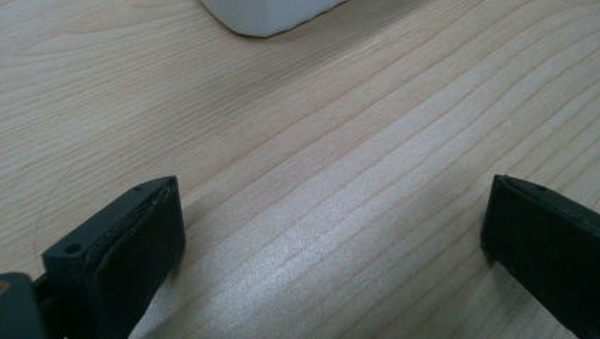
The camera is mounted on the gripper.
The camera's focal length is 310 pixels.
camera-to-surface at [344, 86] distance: 12.5 cm.
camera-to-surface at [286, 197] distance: 10.4 cm.
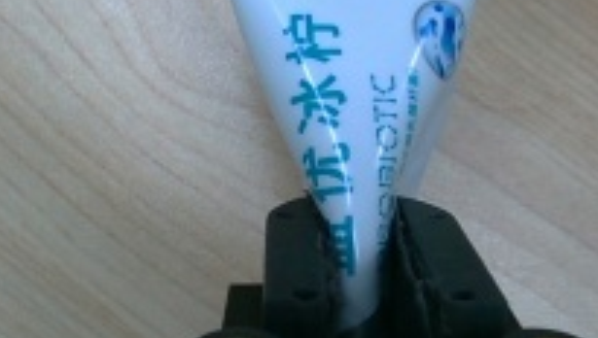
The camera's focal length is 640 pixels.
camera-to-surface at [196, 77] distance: 14.1 cm.
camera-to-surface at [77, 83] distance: 14.1 cm.
